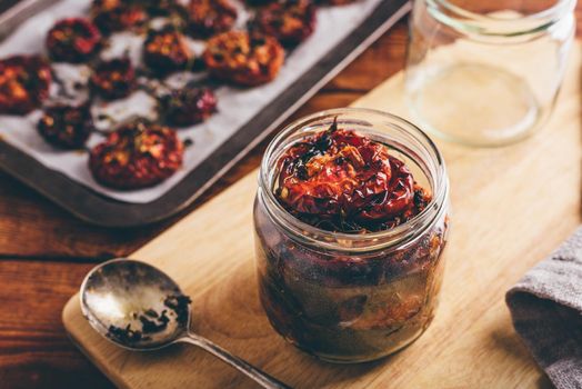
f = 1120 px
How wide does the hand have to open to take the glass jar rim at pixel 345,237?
7.1 centimetres

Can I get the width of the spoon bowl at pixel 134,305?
3.7 centimetres

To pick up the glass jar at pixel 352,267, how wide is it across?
7.4 centimetres

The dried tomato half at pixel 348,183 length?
5.8 centimetres

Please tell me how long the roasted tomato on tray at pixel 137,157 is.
4.9 centimetres

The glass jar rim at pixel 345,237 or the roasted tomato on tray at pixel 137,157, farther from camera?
the roasted tomato on tray

